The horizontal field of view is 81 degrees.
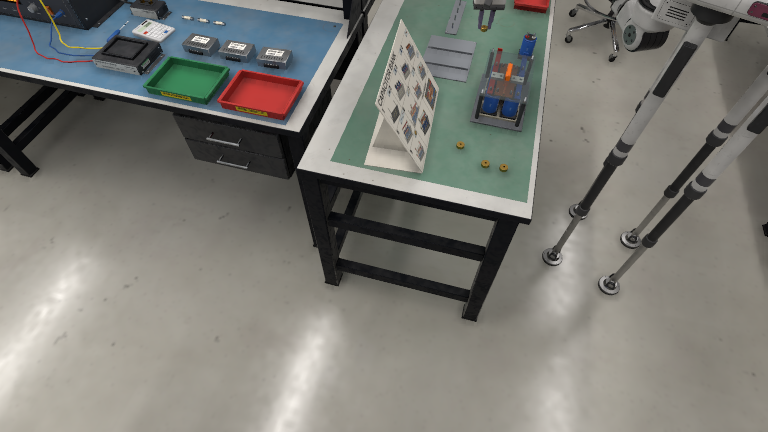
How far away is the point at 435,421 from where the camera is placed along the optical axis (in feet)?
5.922

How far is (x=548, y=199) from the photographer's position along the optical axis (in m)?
2.441

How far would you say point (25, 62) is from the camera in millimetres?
1775

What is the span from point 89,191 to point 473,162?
2.153 meters

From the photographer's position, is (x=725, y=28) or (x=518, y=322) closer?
(x=725, y=28)

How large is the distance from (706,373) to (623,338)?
0.342 metres

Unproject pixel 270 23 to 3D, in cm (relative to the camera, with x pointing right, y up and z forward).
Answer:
(-48.6, 82.4, 192.8)

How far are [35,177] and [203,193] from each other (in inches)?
38.40

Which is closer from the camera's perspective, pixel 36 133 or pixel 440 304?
pixel 440 304

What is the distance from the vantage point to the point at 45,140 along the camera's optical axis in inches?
105.98

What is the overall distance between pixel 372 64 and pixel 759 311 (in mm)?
2076

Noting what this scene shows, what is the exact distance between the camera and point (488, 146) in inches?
59.76

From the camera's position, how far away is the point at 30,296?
211.5 cm

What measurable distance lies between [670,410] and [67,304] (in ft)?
8.772

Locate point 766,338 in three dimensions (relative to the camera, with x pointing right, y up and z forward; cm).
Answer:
(169.9, -54.4, 200.1)

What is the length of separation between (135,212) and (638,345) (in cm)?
254.3

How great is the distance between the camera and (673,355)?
195.7 centimetres

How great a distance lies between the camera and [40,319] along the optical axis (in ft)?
6.725

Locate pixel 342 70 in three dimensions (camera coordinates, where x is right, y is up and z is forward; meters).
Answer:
(-0.203, 0.712, 2.204)

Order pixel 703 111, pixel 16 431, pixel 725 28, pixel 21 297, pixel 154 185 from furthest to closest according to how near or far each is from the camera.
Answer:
pixel 703 111, pixel 154 185, pixel 21 297, pixel 16 431, pixel 725 28

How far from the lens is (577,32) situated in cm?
332.2

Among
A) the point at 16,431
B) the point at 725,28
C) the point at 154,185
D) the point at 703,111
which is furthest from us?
the point at 703,111
